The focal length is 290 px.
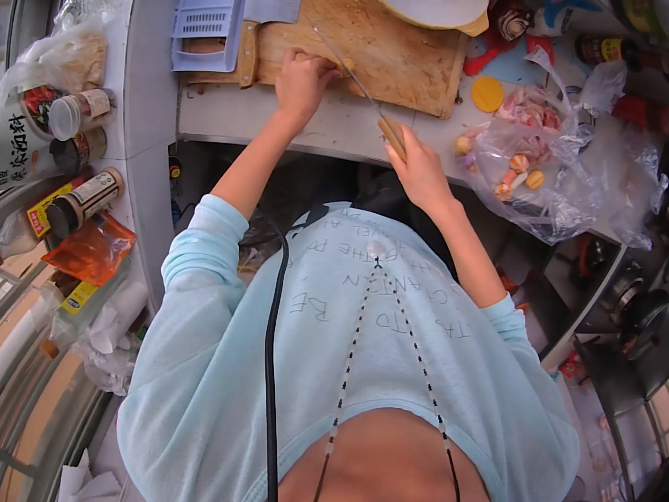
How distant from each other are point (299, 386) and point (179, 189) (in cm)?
77.1

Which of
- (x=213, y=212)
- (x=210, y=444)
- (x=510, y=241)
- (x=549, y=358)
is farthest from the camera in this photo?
(x=510, y=241)

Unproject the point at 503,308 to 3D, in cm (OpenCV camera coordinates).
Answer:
(22.3, 7.5, 33.1)

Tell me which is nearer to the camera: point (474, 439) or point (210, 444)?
point (210, 444)

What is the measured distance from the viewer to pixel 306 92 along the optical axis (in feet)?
1.13

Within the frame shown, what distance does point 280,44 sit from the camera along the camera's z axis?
368 mm

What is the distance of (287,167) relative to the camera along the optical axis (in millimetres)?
969

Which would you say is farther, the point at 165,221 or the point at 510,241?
the point at 510,241

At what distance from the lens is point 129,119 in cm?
31.8

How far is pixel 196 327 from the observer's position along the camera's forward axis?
203 mm

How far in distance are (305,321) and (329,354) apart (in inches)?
1.37

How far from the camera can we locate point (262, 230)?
3.256ft

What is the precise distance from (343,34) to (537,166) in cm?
44.1

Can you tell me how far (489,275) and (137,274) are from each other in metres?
0.57

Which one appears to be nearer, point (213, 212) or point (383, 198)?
point (213, 212)

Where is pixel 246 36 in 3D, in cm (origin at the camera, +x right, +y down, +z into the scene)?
(-12.8, -33.1, 34.2)

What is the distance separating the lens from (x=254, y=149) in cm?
33.1

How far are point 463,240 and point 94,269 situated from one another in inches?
22.29

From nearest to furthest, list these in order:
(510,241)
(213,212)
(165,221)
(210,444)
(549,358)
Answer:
(210,444), (213,212), (165,221), (549,358), (510,241)

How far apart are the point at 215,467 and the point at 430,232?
0.45 metres

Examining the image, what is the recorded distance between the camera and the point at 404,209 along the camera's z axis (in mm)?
457

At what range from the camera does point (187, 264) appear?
25.3 cm

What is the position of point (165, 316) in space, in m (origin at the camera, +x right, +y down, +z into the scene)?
(-0.139, 0.055, 0.207)
